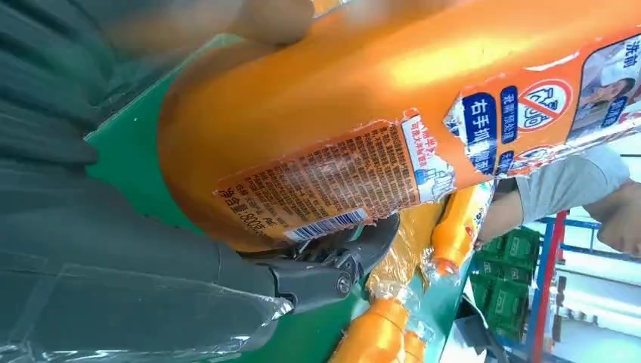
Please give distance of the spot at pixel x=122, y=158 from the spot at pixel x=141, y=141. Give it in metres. 0.016 m
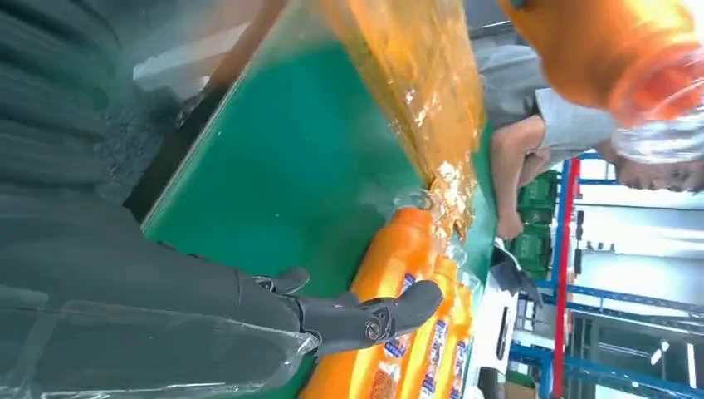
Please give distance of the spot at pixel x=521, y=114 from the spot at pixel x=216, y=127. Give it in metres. 0.784 m
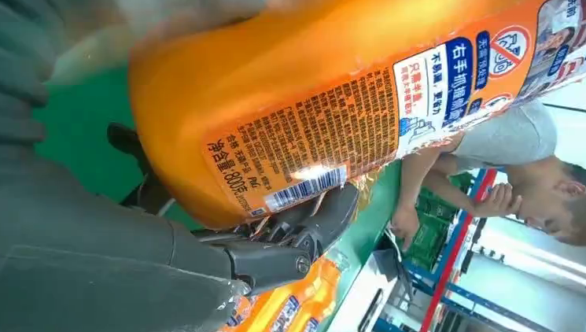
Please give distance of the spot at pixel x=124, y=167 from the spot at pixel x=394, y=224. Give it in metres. 0.813 m
